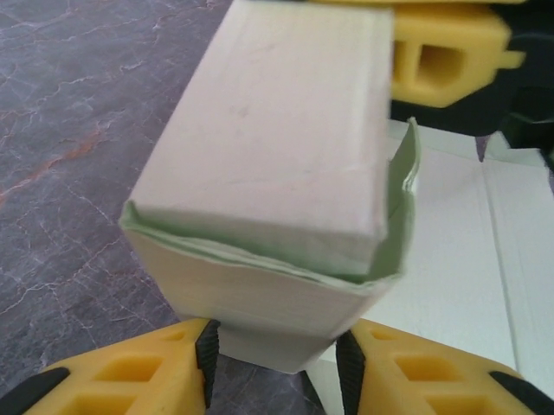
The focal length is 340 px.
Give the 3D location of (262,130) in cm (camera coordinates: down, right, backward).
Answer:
(-1.4, -0.2, -6.2)

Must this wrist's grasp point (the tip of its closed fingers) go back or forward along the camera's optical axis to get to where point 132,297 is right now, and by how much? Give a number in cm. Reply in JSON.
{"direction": "forward", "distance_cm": 4.6}

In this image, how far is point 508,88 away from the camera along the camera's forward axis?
0.073 metres

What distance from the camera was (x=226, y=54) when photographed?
0.239 ft

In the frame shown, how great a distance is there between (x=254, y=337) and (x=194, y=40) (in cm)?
20.5

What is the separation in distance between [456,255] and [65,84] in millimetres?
235

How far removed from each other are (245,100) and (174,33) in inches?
7.85

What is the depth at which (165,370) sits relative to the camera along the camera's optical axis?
6.4 centimetres

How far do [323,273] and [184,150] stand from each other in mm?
33

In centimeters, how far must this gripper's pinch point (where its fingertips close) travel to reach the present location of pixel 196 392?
2.5

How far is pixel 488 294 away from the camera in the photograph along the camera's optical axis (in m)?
0.171

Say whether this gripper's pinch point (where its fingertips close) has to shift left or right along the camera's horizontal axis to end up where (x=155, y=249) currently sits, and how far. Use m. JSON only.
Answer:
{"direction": "left", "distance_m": 0.023}

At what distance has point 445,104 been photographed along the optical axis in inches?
3.19

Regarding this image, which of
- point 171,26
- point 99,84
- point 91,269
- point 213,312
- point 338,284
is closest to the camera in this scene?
point 338,284

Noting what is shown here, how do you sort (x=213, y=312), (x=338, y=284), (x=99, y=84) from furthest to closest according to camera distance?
(x=99, y=84), (x=213, y=312), (x=338, y=284)

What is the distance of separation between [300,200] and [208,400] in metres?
0.070

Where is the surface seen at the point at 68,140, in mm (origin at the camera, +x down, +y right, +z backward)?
(-35, -104, -172)

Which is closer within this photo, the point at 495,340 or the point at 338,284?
the point at 338,284

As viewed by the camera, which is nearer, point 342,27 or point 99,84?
point 342,27

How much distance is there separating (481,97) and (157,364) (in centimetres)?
9.1

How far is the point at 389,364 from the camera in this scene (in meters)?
0.066

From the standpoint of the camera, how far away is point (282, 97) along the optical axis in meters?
0.066

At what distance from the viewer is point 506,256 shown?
186mm

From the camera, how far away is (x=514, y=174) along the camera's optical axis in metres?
0.220

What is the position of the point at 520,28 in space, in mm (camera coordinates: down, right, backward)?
(-35, 48, -65)

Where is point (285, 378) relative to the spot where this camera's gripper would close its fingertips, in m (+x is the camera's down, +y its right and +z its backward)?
(0.033, 0.004, -0.042)

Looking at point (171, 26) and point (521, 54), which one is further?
point (171, 26)
